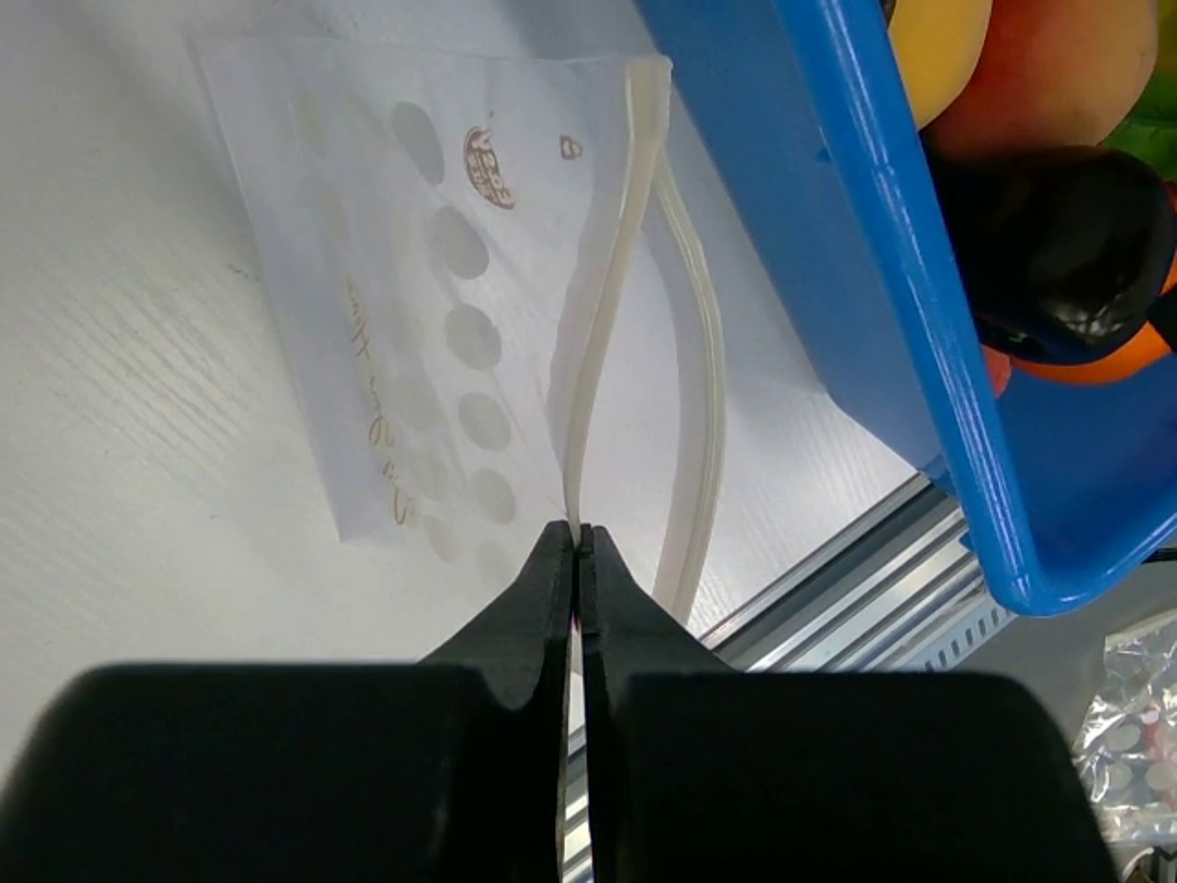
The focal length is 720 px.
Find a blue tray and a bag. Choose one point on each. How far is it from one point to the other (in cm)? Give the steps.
Blue tray: at (1060, 473), depth ≈ 27.5 cm
Bag: at (447, 203), depth ≈ 22.5 cm
Gap in the image plane ≈ 24.3 cm
Depth gap = 27.5 − 22.5 = 5.0 cm
Total distance = √(gap in the image plane² + depth gap²) = √(24.3² + 5.0²) = 24.8 cm
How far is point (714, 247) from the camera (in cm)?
27.8
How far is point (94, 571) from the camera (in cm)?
23.8
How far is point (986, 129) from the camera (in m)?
0.222
